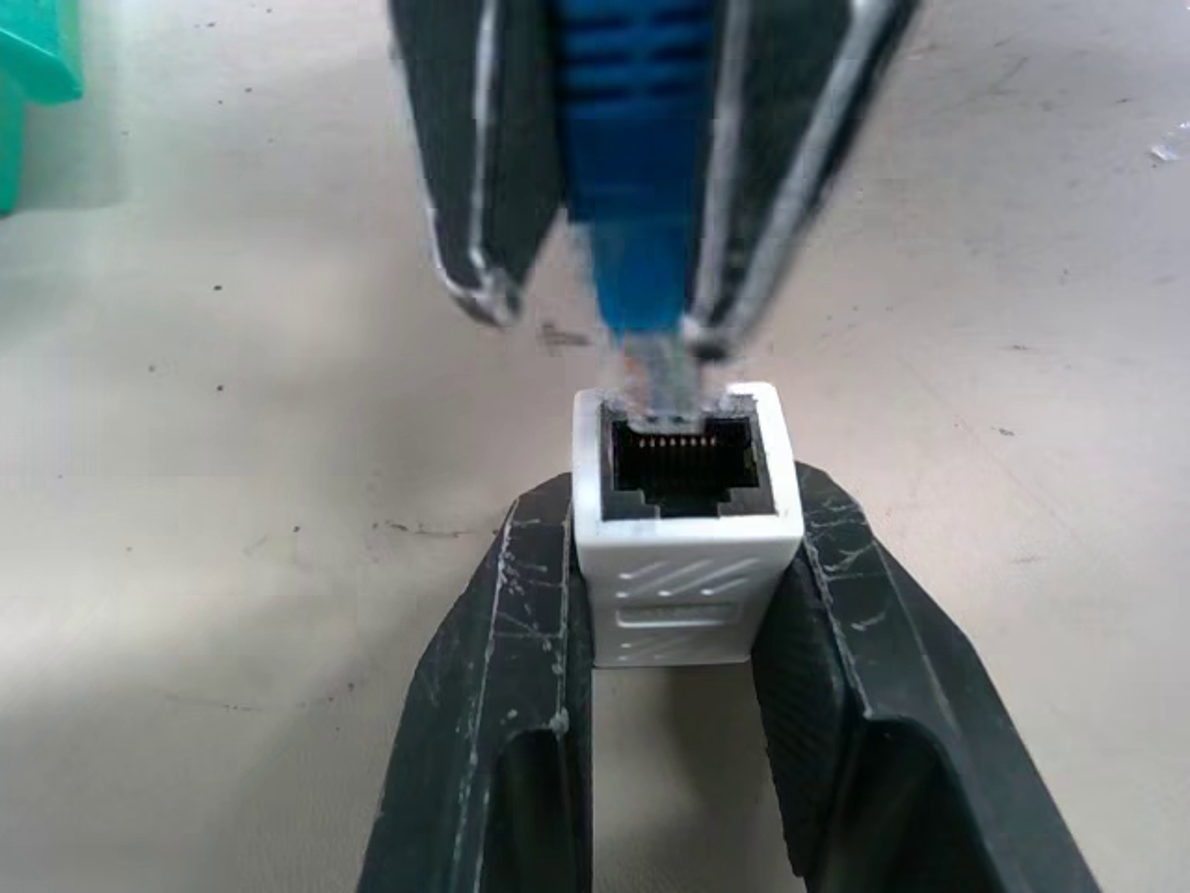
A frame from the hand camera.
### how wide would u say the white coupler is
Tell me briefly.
Looks like 0.022 meters.

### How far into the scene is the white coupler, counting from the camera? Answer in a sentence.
The depth is 0.070 meters.

